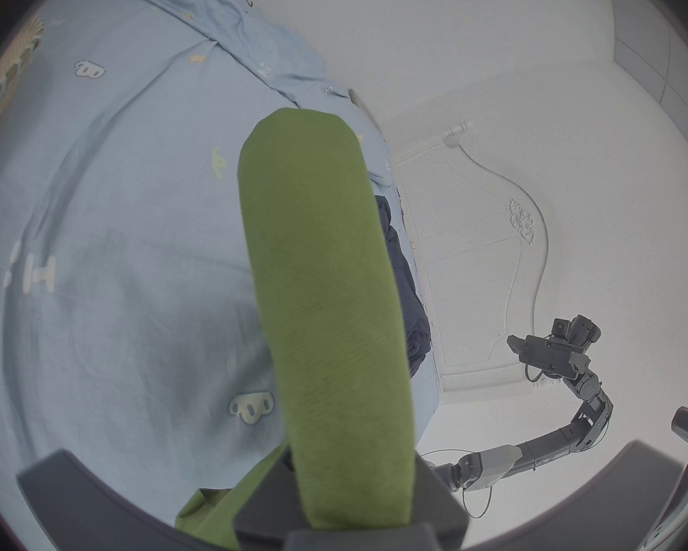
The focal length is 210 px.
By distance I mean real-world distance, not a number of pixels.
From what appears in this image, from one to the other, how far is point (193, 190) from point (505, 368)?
107.0cm

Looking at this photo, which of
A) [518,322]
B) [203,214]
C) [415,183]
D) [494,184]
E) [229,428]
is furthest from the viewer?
[415,183]

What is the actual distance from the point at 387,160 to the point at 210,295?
886 millimetres

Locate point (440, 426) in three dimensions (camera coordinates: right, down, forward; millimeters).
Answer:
(435, 678, 747)

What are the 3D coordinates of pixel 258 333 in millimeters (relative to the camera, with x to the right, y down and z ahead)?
(-95, 64, 216)

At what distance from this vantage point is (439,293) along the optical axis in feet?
2.982

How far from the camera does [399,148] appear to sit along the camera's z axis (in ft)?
4.037

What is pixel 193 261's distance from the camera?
17.6cm

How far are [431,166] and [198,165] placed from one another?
47.61 inches

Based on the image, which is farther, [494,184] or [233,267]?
[494,184]

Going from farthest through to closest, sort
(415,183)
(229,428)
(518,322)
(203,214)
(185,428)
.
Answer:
(415,183) → (518,322) → (203,214) → (229,428) → (185,428)

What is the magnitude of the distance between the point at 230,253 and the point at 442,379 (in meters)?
0.954

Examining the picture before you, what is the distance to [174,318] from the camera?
147 mm

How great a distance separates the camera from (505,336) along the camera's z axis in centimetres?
71.0

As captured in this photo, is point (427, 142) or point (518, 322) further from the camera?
point (427, 142)

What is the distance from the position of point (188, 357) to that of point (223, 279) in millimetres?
86

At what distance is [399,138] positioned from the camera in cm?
134.4

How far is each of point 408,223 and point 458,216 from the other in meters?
0.269

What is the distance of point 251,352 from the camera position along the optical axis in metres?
0.202

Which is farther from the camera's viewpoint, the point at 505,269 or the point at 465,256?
the point at 465,256

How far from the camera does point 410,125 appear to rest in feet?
4.311

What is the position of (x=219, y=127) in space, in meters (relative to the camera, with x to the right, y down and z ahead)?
(-0.177, -0.214, 0.235)

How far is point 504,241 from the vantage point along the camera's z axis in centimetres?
78.1
